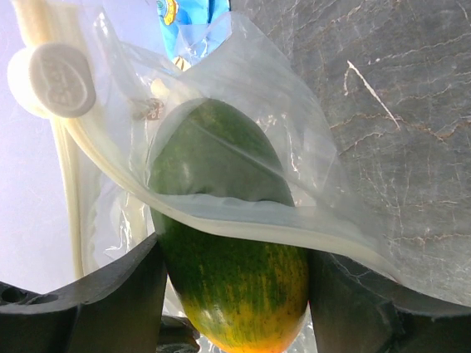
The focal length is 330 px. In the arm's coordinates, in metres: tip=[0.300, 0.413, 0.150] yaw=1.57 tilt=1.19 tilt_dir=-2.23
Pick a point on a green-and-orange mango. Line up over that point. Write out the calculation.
Green-and-orange mango: pixel (224, 247)
Spot straight below the gripper: (423, 197)
Offset right in the image ~ 0.029 m, after correcting for the viewing angle (in raw pixels, the point is left of the landing spot)
Offset up in the image ~ 0.009 m, after correcting for the viewing angle (in raw pixels, the point is below the landing spot)
Image right, in the arm's axes = (cos(yaw), sin(yaw)) = (cos(1.57), sin(1.57)) = (0.001, 1.000)
Image up, in the arm's axes = (-sin(yaw), cos(yaw)) = (-1.000, 0.001)
Move = offset right * image right + offset up * image up = 0.029 * (0.001, 1.000) + 0.009 * (-1.000, 0.001) = (-0.009, 0.029) m
Target = tip + move = (0.300, 0.413) + (-0.009, 0.029) = (0.291, 0.442) m
Length of the move = sqrt((-0.009)**2 + 0.029**2) = 0.030 m
Lined up before the move (within 0.02 m)? 0.030 >= 0.02, so no
